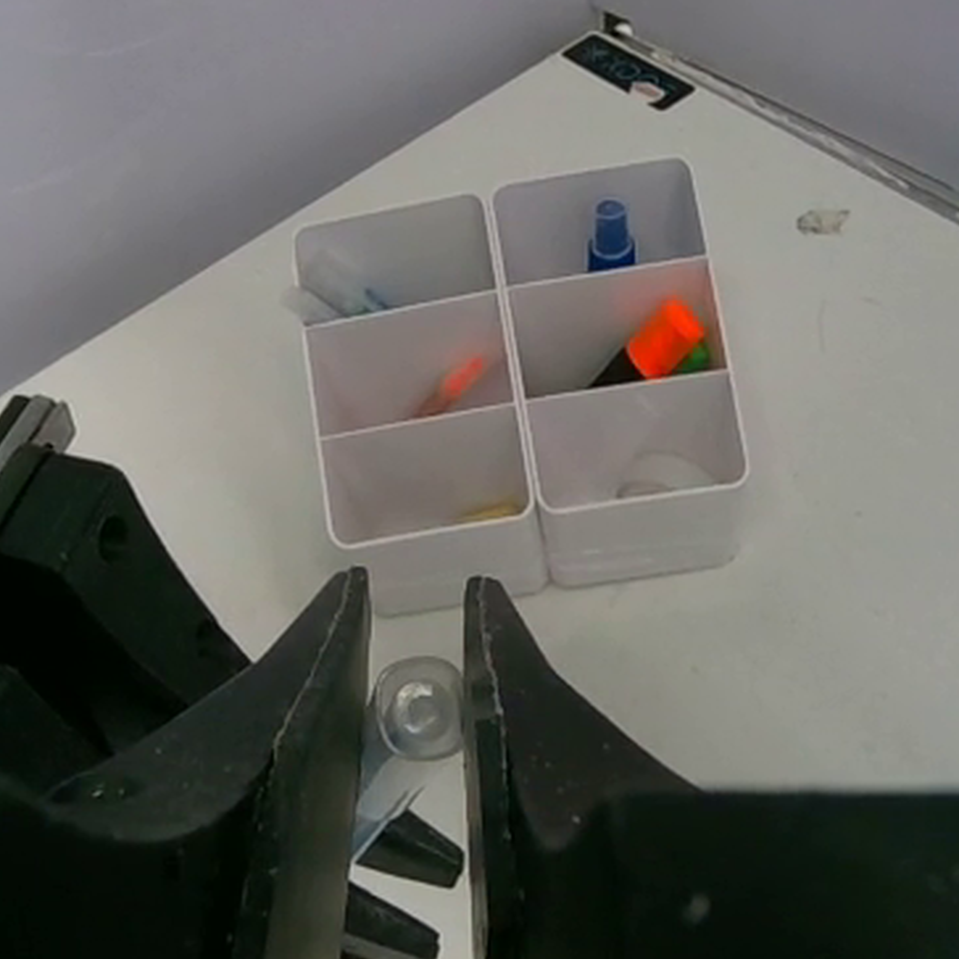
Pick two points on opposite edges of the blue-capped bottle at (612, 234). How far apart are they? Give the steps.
True span ≈ 3.0 cm
Endpoints: (612, 201), (612, 267)
Apparent span = 267 − 201 = 66 px
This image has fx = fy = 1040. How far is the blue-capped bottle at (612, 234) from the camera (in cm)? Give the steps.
Distance from the camera = focal length × true span / apparent span = 1040 × 3.0 / 66 = 47.3 cm
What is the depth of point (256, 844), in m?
0.064
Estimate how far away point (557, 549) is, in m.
0.466
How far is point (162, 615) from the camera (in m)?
0.175
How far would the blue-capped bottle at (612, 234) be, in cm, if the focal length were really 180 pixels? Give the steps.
Distance from the camera = focal length × true span / apparent span = 180 × 3.0 / 66 = 8.2 cm
